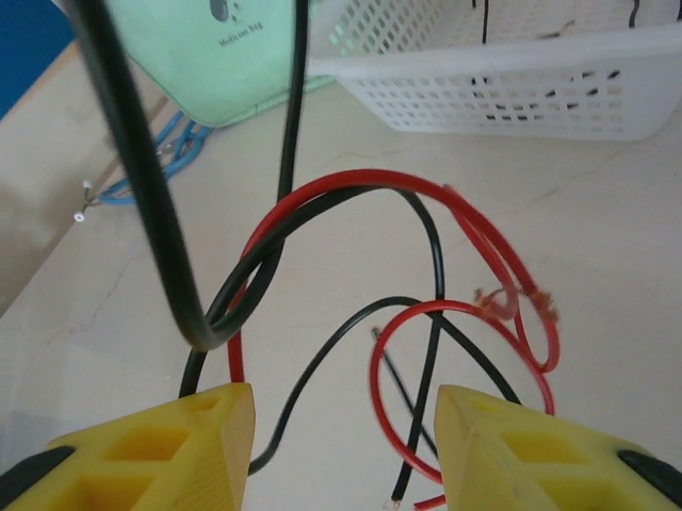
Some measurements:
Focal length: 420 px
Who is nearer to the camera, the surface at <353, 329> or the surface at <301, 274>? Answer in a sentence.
Of the surface at <353, 329> and the surface at <301, 274>, the shallower in depth is the surface at <353, 329>.
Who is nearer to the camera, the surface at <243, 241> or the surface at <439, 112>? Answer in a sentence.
Of the surface at <243, 241> and the surface at <439, 112>, the shallower in depth is the surface at <439, 112>.
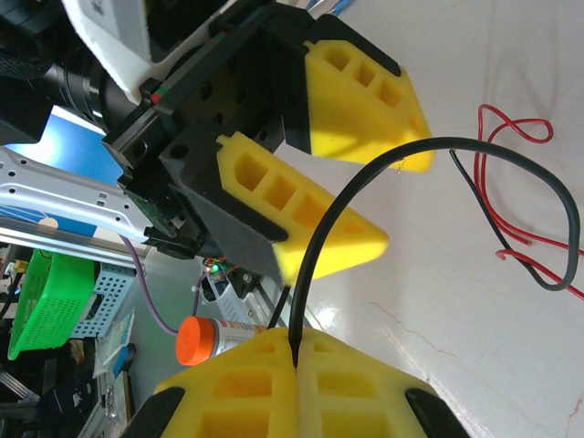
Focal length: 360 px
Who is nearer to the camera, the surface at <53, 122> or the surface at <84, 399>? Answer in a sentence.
Of the surface at <53, 122> and the surface at <84, 399>, the shallower in depth is the surface at <53, 122>.
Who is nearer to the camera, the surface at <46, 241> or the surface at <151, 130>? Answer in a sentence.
Of the surface at <46, 241> and the surface at <151, 130>, the shallower in depth is the surface at <151, 130>.
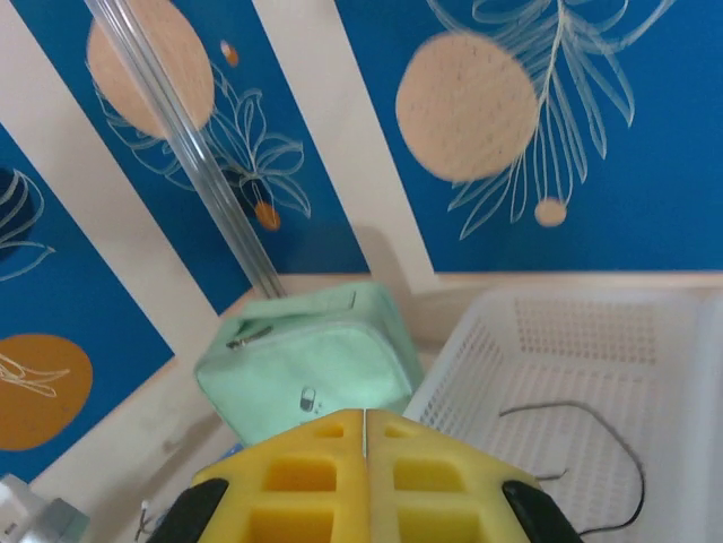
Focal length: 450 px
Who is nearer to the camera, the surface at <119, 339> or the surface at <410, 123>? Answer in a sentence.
Of the surface at <119, 339> and the surface at <410, 123>, the shallower in depth is the surface at <410, 123>.
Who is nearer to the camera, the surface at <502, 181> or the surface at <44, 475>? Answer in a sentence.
Of the surface at <502, 181> and the surface at <44, 475>, the shallower in depth is the surface at <502, 181>.
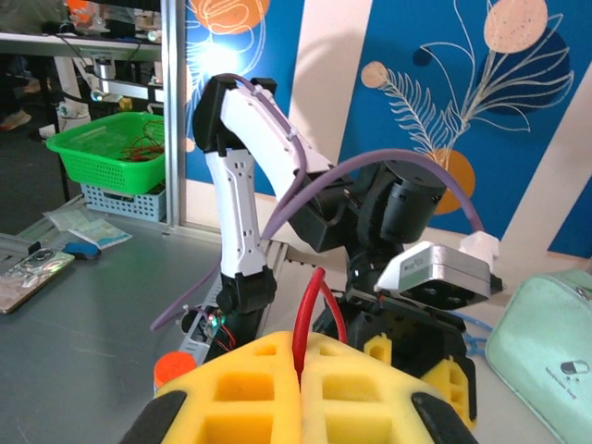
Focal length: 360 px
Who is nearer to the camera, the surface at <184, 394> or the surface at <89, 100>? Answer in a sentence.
Of the surface at <184, 394> and the surface at <89, 100>, the shallower in depth is the surface at <184, 394>.
